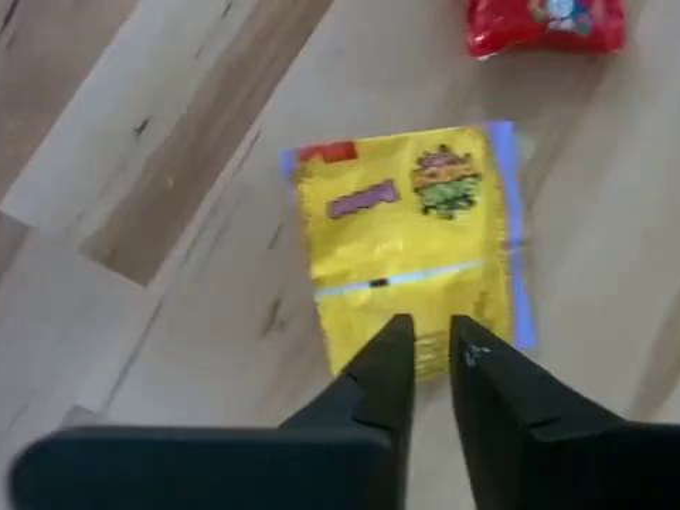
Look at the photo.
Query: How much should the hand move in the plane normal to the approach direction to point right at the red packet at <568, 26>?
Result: 51 millimetres to the right and 78 millimetres up
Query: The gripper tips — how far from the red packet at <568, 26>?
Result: approx. 123 millimetres
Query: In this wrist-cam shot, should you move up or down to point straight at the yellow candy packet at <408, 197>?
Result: up
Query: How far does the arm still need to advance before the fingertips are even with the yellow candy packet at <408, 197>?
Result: approx. 51 millimetres
